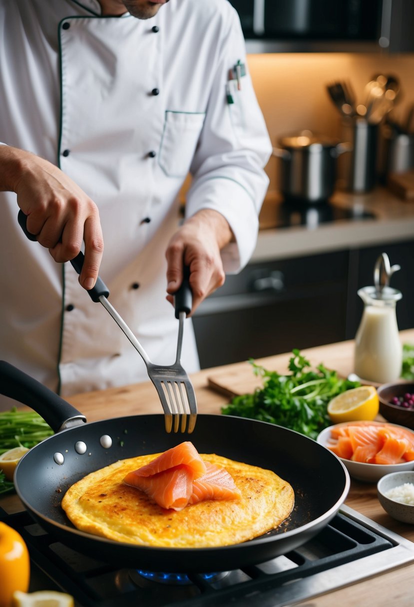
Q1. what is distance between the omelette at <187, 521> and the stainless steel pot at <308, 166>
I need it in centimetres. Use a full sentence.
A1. The actual distance between the omelette at <187, 521> and the stainless steel pot at <308, 166> is close to 158.5 cm.

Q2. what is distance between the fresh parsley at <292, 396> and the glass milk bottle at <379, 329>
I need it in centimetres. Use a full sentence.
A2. The actual distance between the fresh parsley at <292, 396> and the glass milk bottle at <379, 329> is close to 21.9 cm.

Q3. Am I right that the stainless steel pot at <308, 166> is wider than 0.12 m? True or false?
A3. true

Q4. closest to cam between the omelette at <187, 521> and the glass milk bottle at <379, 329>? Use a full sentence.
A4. Of the glass milk bottle at <379, 329> and the omelette at <187, 521>, the one nearer the lens is the omelette.

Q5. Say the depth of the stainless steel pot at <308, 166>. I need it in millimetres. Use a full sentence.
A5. Measured from the camera, the stainless steel pot at <308, 166> is 2554 mm away.

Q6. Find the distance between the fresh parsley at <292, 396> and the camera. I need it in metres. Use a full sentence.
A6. In camera coordinates, the fresh parsley at <292, 396> has a depth of 1.345 m.

